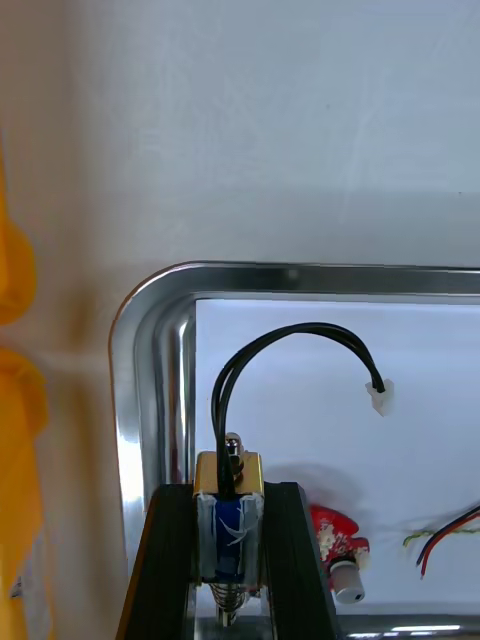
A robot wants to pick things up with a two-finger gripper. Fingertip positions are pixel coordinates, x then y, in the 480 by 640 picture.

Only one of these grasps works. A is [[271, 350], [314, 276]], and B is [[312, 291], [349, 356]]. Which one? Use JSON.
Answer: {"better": "A", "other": "finger_hits_object"}

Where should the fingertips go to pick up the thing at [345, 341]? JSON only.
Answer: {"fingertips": [[310, 358], [354, 290]]}

